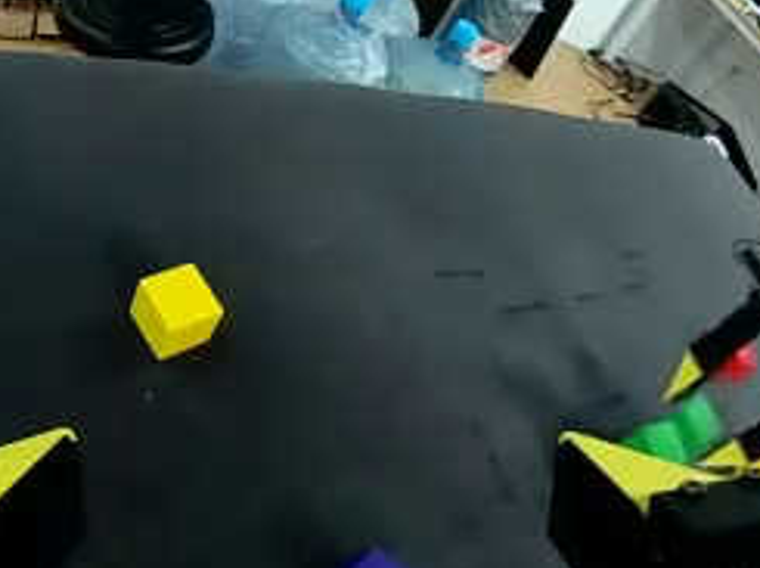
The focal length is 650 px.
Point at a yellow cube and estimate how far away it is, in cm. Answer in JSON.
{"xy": [178, 311], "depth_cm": 29.1}
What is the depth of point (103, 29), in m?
1.08
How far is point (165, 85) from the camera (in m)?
0.43
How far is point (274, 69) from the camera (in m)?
1.34
